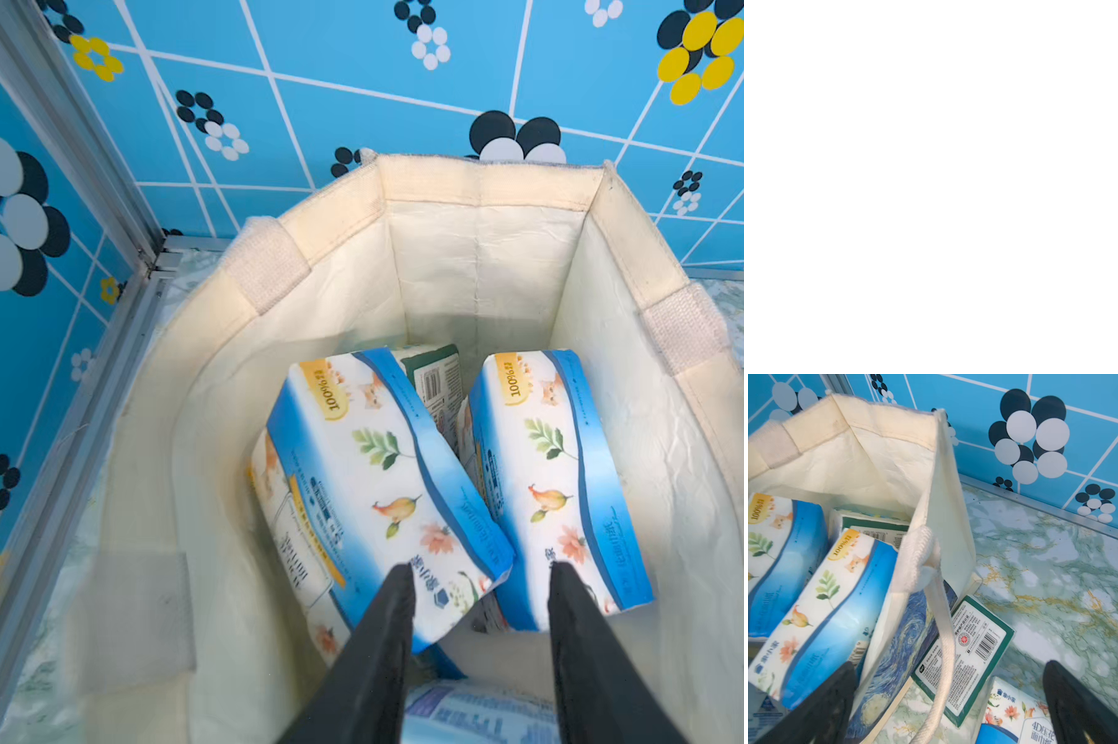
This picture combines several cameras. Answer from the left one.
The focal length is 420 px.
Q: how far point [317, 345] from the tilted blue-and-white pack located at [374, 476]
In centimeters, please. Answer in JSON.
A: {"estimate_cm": 10.7}
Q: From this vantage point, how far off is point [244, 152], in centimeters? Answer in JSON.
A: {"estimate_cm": 52.3}
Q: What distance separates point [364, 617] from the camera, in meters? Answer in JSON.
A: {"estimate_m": 0.080}
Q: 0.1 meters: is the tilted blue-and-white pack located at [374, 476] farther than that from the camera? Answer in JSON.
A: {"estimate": true}
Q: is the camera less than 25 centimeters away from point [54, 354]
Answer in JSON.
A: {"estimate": false}
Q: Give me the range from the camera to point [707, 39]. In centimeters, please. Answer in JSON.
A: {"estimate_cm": 34.7}
